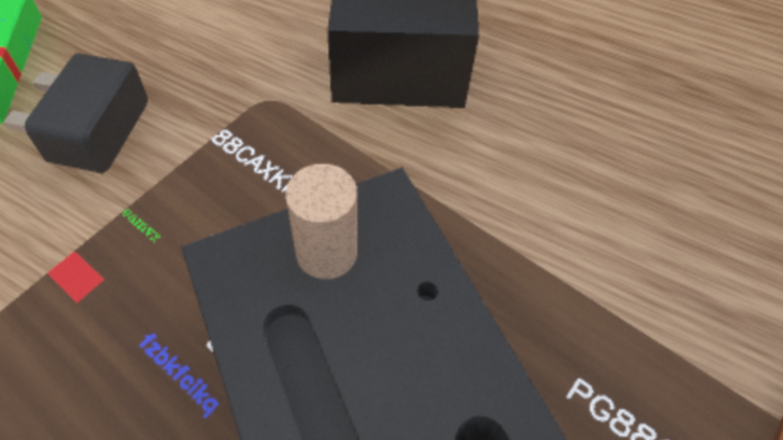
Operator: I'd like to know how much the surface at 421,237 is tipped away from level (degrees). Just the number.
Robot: 0
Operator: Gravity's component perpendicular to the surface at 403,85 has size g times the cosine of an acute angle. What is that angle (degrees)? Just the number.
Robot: 90
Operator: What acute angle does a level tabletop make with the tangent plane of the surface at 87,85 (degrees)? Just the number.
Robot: 0
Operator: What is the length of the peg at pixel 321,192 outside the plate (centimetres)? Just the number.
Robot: 2.9
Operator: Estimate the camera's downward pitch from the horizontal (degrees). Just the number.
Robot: 58
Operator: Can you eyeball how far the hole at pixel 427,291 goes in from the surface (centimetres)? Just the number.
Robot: 0.9
